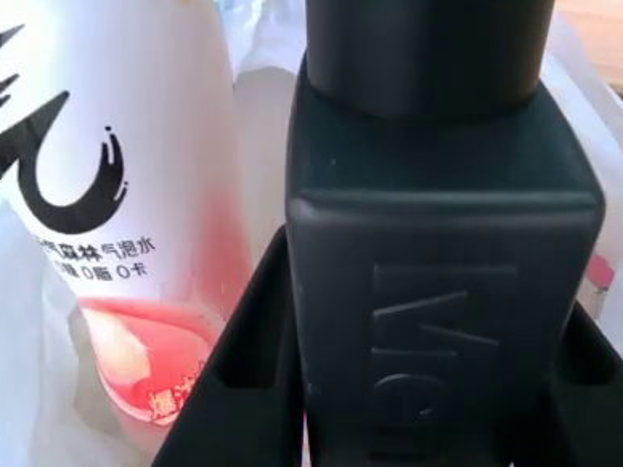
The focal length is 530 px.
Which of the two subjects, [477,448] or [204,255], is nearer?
[477,448]

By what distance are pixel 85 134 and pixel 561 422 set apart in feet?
0.340

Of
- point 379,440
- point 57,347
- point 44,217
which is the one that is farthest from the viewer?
point 57,347

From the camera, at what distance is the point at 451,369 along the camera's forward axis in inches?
2.68

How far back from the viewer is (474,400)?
72 millimetres

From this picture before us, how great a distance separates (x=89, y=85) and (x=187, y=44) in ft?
0.080

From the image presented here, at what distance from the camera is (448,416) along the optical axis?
2.95 inches

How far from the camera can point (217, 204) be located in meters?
0.143

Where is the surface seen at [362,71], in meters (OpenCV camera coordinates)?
(0.006, -0.019, 0.061)

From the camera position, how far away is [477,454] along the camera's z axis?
0.269ft

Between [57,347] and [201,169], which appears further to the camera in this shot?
[57,347]

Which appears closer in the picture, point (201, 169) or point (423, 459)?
point (423, 459)

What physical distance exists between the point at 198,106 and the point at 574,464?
0.351ft

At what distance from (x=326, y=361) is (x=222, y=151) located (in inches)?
3.37

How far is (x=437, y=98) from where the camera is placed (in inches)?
2.35

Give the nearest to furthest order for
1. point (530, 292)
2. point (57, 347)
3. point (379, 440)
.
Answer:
point (530, 292), point (379, 440), point (57, 347)

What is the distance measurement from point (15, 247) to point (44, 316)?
3.0 centimetres

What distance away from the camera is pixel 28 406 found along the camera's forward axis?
0.186 metres

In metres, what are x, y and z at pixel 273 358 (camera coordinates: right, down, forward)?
(-0.006, 0.021, 0.087)

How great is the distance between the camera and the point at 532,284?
0.057 metres

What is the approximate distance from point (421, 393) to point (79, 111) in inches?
3.43

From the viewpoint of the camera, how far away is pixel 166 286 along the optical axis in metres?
0.143

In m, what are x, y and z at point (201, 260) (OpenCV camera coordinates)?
(-0.029, 0.008, 0.145)
